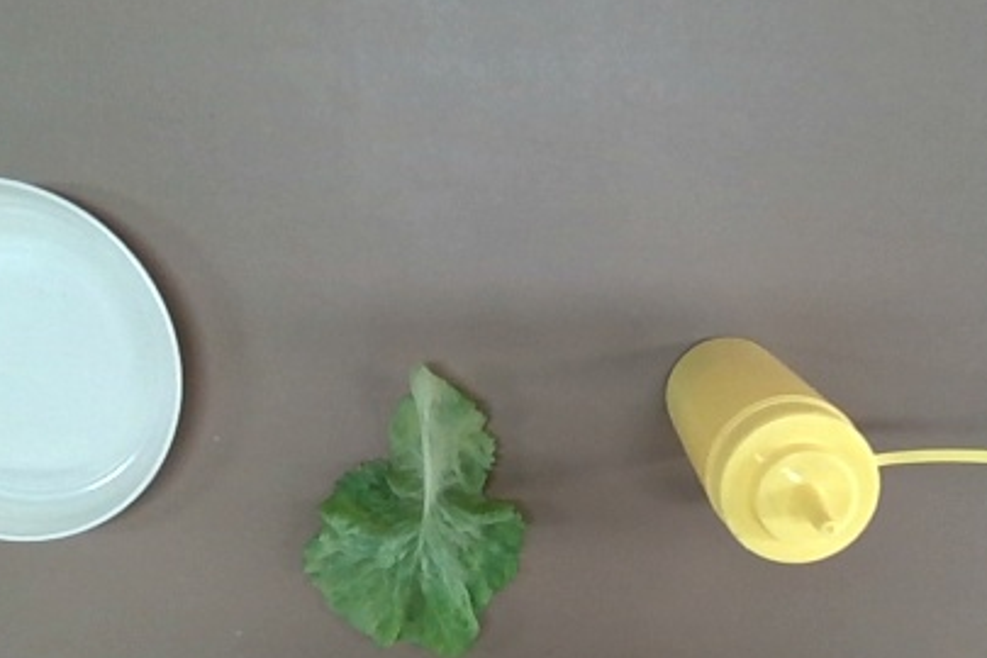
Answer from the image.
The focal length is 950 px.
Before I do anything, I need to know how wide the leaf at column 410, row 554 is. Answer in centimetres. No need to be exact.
That'd be about 11 cm.

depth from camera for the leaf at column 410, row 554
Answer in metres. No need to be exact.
Somewhere near 0.53 m.

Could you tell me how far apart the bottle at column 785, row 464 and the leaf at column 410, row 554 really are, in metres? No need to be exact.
Just about 0.24 m.

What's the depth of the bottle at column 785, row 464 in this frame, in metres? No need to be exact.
0.36 m, roughly.

